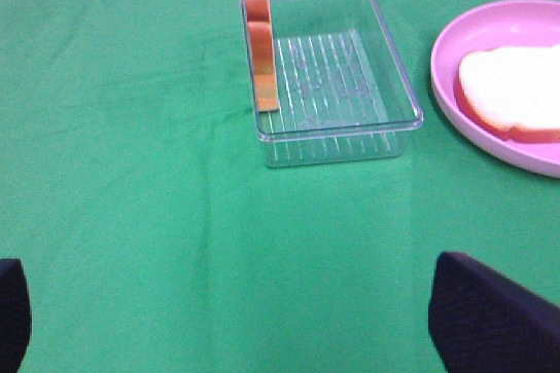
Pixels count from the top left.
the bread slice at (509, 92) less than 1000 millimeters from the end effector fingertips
Yes

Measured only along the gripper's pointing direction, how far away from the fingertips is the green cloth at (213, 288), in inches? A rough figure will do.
9

